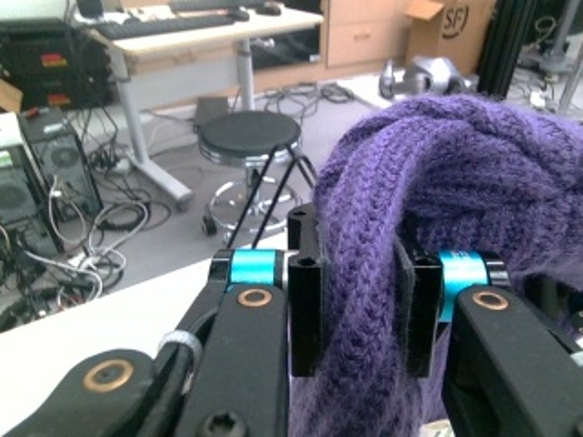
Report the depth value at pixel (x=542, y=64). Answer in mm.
3162 millimetres
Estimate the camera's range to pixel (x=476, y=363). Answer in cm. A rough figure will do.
6 centimetres
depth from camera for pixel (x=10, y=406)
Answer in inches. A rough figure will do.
12 inches
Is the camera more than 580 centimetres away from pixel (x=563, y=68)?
no
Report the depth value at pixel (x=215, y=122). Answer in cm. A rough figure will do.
128 centimetres
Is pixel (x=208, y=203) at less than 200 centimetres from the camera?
yes
